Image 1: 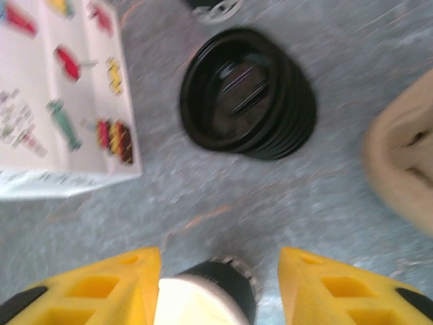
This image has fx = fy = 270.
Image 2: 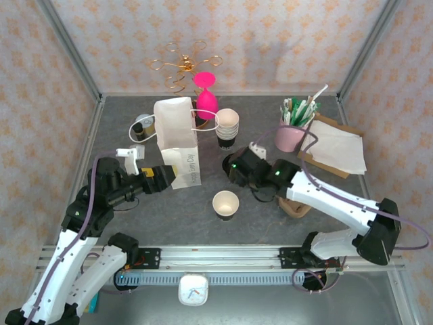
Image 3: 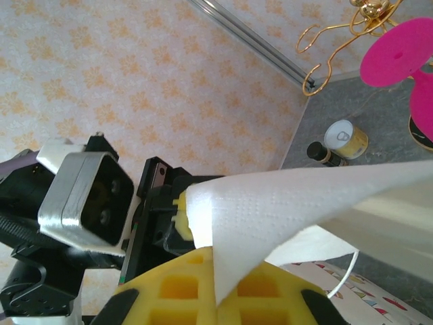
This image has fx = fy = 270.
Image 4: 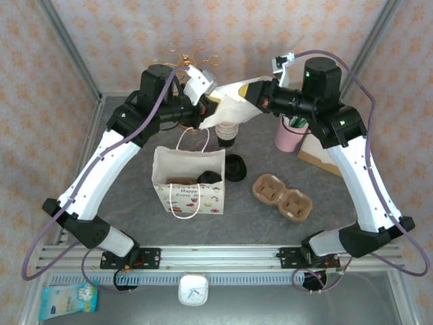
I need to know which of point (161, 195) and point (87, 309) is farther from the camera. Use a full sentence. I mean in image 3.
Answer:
Checking point (161, 195) against point (87, 309), the farther from the camera turns out to be point (87, 309).
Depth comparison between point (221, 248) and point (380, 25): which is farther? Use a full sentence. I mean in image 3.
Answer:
Between point (221, 248) and point (380, 25), the greater distance from the camera belongs to point (380, 25).
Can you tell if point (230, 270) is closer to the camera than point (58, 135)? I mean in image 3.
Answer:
Yes
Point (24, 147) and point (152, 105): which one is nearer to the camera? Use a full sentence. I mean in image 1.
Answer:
In the comparison between point (24, 147) and point (152, 105), the closer to the camera is point (24, 147).
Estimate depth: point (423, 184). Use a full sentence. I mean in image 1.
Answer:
The estimated depth of point (423, 184) from the camera is 16.5 centimeters.
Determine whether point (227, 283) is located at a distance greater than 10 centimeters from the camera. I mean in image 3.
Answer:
No
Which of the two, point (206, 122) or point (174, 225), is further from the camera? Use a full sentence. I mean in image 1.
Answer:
Of point (206, 122) and point (174, 225), the one with the larger depth is point (174, 225).
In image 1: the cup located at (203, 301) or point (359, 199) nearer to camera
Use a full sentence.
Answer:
Out of the cup located at (203, 301) and point (359, 199), closest to the camera is the cup located at (203, 301).
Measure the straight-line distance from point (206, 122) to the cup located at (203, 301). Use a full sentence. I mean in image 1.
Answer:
From point (206, 122) to the cup located at (203, 301) it is 12.9 centimeters.
